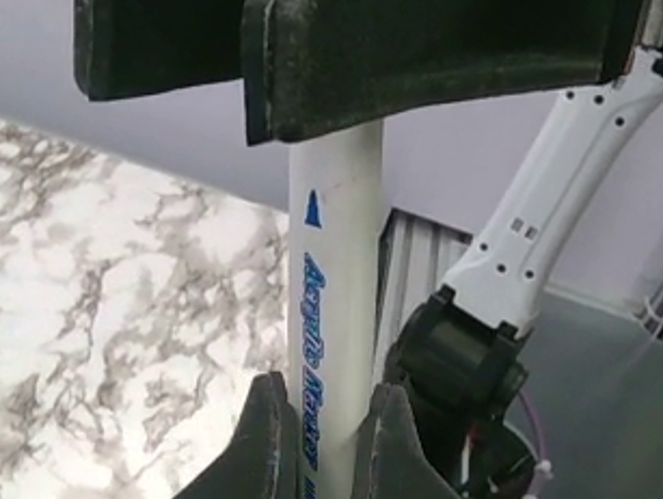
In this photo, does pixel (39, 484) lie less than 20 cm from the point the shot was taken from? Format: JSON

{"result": false}

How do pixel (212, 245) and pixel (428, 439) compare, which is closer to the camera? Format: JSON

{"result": "pixel (428, 439)"}

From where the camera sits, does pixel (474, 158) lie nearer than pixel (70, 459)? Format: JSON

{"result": false}

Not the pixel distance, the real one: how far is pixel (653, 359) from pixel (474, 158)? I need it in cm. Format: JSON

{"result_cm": 27.4}

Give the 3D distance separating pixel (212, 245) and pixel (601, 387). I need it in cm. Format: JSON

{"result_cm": 38.6}

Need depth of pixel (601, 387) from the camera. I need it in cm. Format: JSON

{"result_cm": 77.9}

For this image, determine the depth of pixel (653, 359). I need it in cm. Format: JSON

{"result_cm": 83.8}

